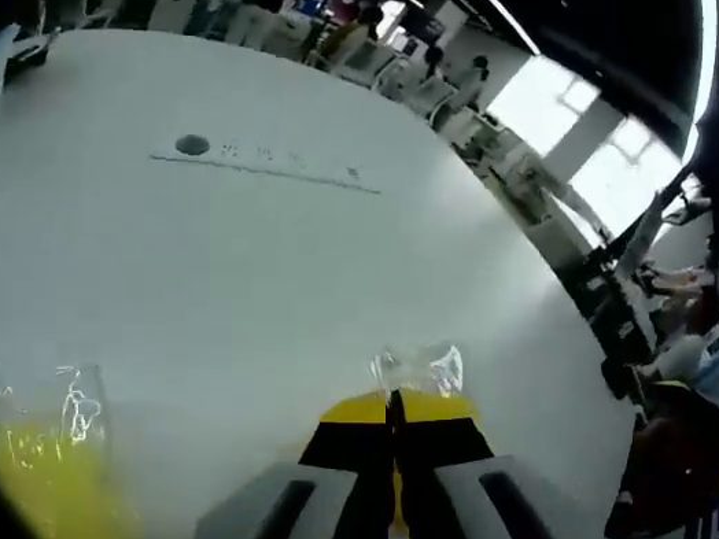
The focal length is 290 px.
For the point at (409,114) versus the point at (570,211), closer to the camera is the point at (409,114).
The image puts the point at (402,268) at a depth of 11.9 in.
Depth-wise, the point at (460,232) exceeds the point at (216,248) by 9.0 in.
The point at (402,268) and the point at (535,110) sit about 222.0 in from each other.
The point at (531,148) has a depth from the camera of 163.2 in.
